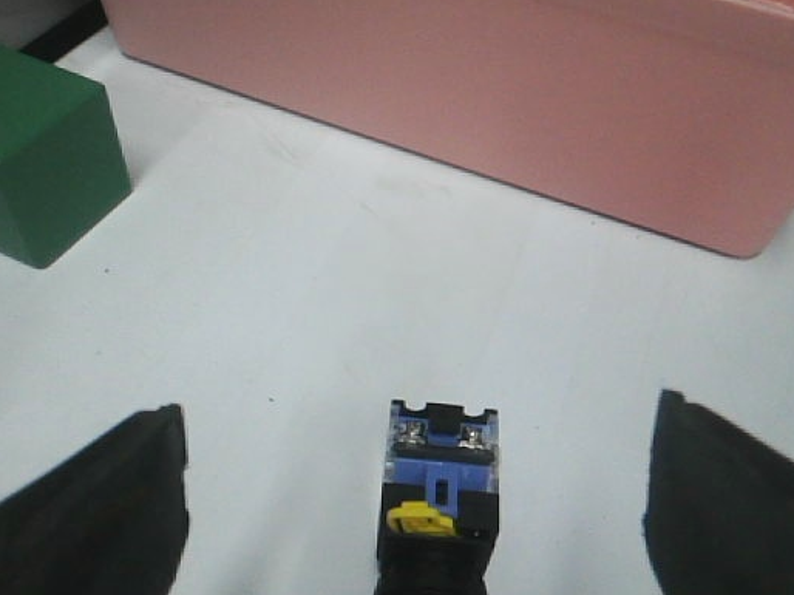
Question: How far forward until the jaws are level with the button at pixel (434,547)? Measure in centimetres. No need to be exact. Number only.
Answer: 5

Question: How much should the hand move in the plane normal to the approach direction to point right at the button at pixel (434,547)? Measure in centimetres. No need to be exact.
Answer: right by 1, then down by 5

